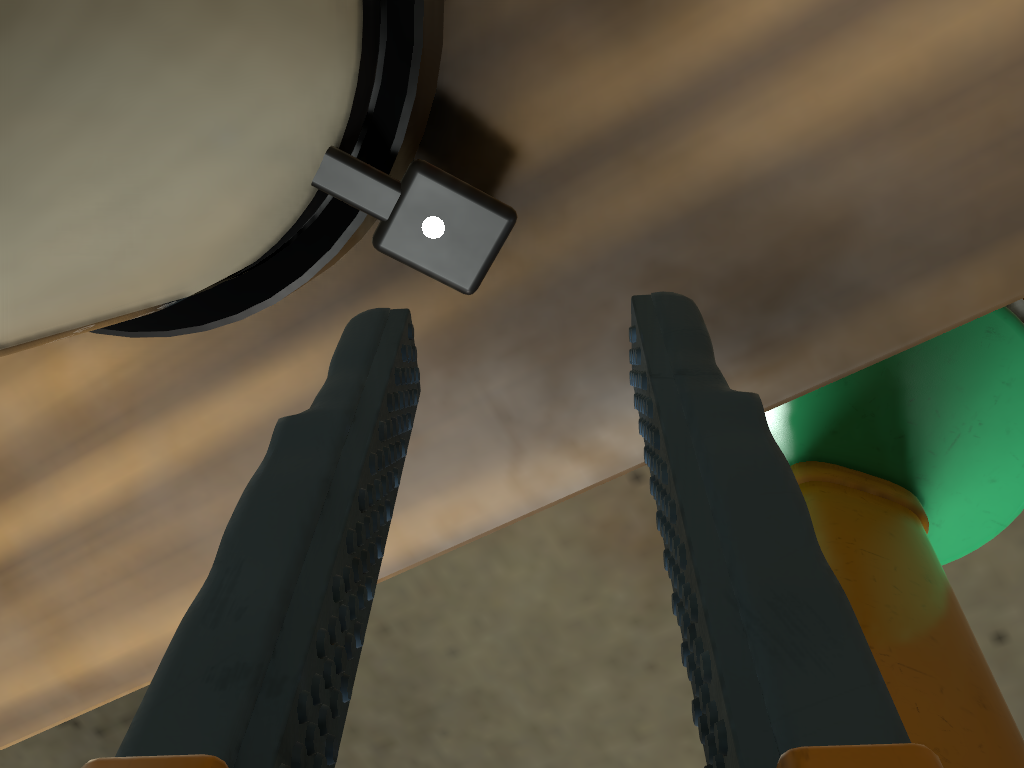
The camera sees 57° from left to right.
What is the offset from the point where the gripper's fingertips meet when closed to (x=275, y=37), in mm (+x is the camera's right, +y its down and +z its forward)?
(-48, -60, 16)

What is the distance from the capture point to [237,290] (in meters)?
0.265

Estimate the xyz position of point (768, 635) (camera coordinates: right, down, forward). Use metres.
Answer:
(0.024, 0.023, 0.087)

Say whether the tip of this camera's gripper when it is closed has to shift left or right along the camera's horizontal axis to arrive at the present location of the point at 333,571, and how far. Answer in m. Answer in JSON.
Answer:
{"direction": "left", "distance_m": 0.021}

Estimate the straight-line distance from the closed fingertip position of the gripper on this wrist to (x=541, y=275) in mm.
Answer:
102

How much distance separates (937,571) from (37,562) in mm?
778

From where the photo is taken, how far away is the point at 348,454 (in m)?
0.122

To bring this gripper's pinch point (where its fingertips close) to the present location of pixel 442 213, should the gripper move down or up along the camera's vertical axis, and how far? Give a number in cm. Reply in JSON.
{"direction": "up", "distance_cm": 3.5}

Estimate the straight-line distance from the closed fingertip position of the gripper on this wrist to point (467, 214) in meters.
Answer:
0.075

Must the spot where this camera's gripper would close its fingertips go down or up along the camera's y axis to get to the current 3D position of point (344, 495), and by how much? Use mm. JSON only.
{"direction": "down", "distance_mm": 21}

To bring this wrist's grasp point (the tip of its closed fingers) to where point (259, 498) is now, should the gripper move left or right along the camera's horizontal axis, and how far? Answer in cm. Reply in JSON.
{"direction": "left", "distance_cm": 3.2}

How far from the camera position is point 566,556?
134.0cm

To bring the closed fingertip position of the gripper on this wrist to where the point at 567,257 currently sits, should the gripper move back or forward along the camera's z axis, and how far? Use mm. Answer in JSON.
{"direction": "forward", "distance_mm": 96}

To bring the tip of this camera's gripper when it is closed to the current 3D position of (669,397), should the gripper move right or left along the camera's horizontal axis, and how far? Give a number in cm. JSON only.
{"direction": "right", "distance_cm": 2.0}

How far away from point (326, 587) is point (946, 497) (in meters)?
1.030

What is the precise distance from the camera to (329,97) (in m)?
0.213

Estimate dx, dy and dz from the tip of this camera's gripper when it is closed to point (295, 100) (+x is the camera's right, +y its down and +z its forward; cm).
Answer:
(-4.7, -5.2, 3.0)

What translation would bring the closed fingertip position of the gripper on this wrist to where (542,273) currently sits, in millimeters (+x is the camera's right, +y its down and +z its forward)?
(7, -24, 99)

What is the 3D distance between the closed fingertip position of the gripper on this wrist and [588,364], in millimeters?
107

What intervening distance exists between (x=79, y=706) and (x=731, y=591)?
0.336 metres
